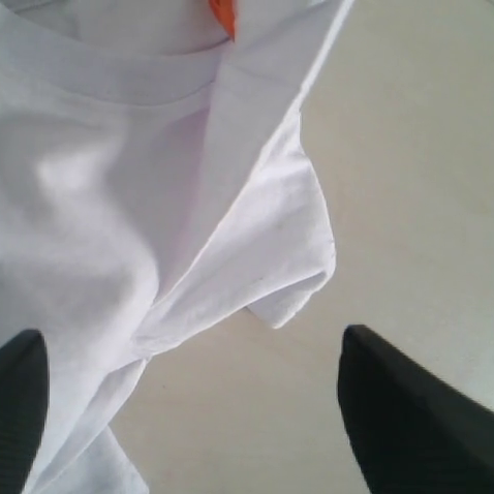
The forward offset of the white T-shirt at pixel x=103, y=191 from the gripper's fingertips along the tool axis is 0.144 m.
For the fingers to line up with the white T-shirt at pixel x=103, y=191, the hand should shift 0.046 m to the left.
